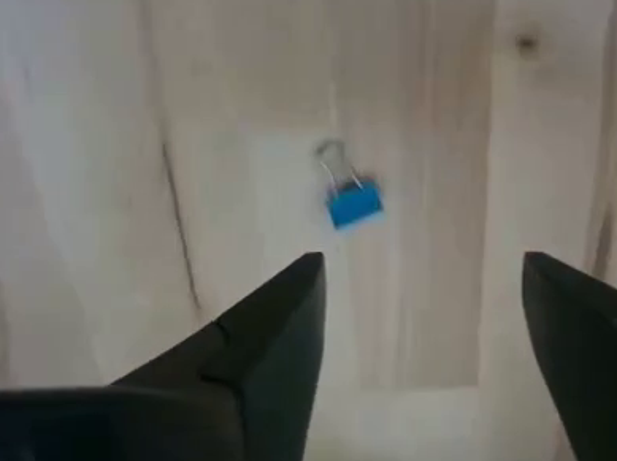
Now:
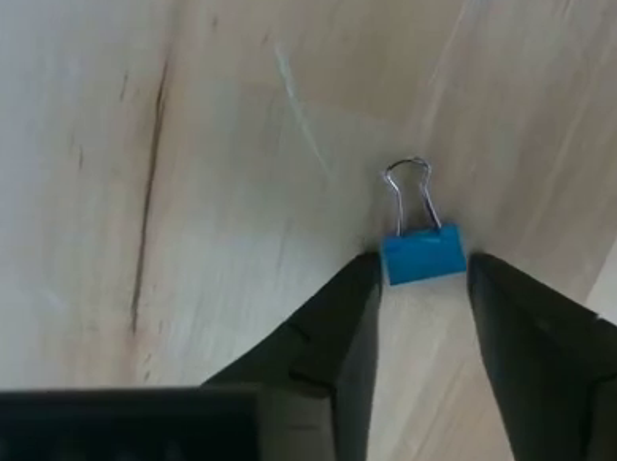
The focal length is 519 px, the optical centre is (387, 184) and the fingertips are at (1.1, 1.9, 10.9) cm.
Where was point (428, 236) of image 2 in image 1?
[356, 188]
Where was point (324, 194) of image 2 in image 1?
[285, 179]
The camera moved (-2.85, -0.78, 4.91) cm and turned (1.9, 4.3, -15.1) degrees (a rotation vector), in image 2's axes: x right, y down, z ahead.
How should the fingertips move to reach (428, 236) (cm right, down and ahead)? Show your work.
Match in image 1: (356, 188)
Lens distortion: small
Corrected for the turn = (356, 188) rotated by (-1.9, -4.3, 15.1) degrees = (315, 192)
Shift in x = 315 - 428 = -113 px
Pixels from centre = 315 - 387 = -72 px
Depth = (focal length × move right - pixels from centre × move ahead) / shift = (519 × (-2.85) - (-72) × 4.91) / (-113) = (-1479.15 - (-353.52)) / (-113) = -1125.63 / (-113) = 10.0 cm
Right of the camera = (x - centre x) × depth / focal length = (428 - 387) × 10.0 / 519 = 0.8 cm
Down from the camera = (y - centre y) × depth / focal length = (236 - 184) × 10.0 / 519 = 1.0 cm
Offset = (right, down, depth) - fingertips = (0.8, 1.0, 10.0) - (1.1, 1.9, 10.9) = (-0.3, -0.9, -0.9) cm
Is that point where the fingertips would close? maybe
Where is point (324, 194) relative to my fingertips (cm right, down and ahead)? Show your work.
Match in image 1: (285, 179)
Lens distortion: small
Corrected for the turn = (285, 179) rotated by (-1.9, -4.3, 15.1) degrees = (247, 164)
Shift in x = 247 - 324 = -77 px
Pixels from centre = 247 - 387 = -140 px
Depth = (focal length × move right - pixels from centre × move ahead) / shift = (519 × (-2.85) - (-140) × 4.91) / (-77) = (-1479.15 - (-687.4)) / (-77) = -791.75 / (-77) = 10.3 cm
Right of the camera = (x - centre x) × depth / focal length = (324 - 387) × 10.3 / 519 = -1.3 cm
Down from the camera = (y - centre y) × depth / focal length = (194 - 184) × 10.3 / 519 = 0.2 cm
Offset = (right, down, depth) - fingertips = (-1.3, 0.2, 10.3) - (1.1, 1.9, 10.9) = (-2.4, -1.7, -0.6) cm
Is that point where the fingertips would close? maybe
